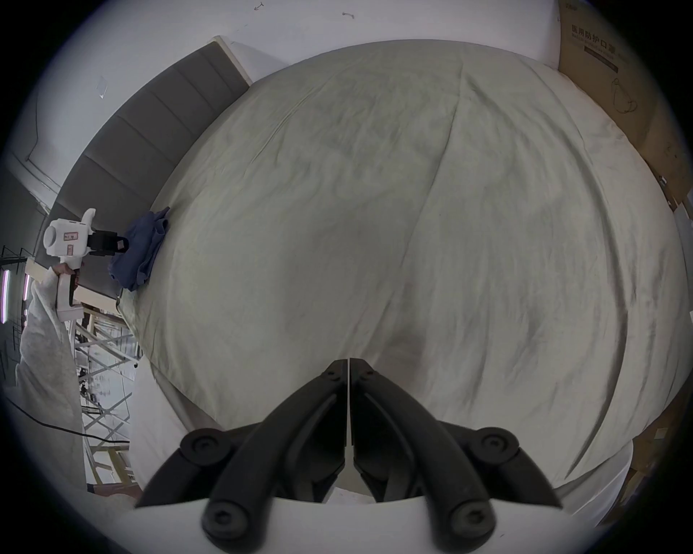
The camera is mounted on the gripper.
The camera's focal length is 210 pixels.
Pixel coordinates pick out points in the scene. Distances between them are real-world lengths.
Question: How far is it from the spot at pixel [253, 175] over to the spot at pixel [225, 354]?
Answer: Roughly 224 millimetres in a straight line.

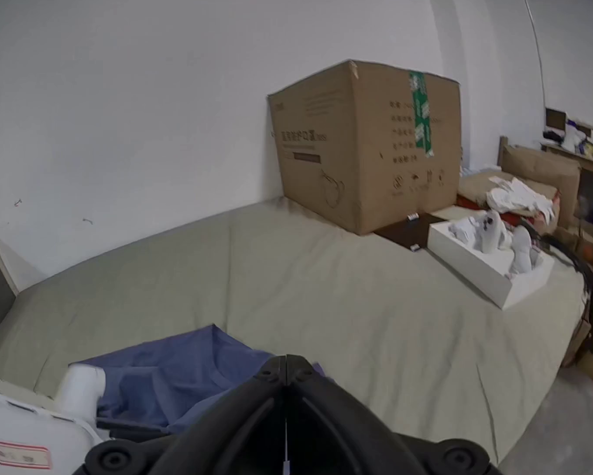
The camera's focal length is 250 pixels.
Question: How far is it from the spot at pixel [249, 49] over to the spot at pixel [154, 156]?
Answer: Roughly 632 millimetres in a straight line.

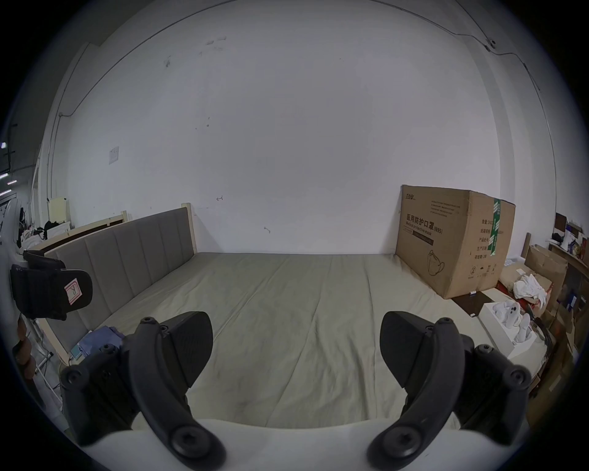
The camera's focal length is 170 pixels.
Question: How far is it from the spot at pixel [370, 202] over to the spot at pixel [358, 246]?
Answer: Roughly 306 millimetres in a straight line.

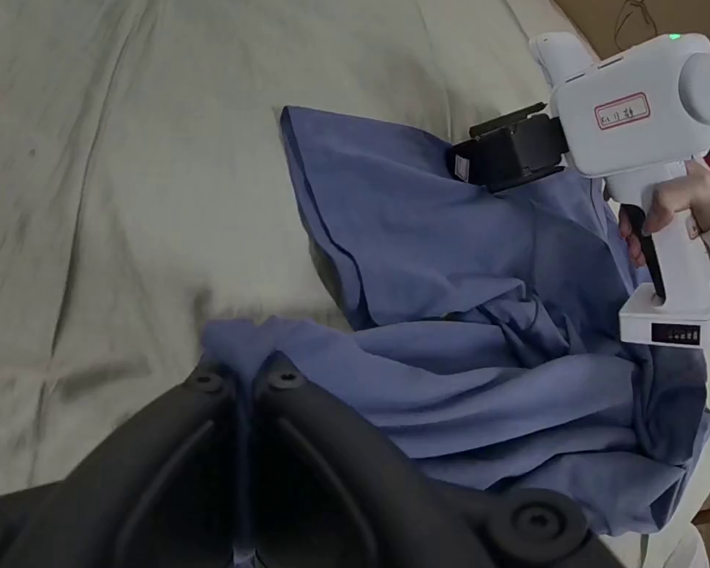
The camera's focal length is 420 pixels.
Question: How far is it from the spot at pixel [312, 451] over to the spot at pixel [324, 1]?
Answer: Roughly 398 millimetres in a straight line.

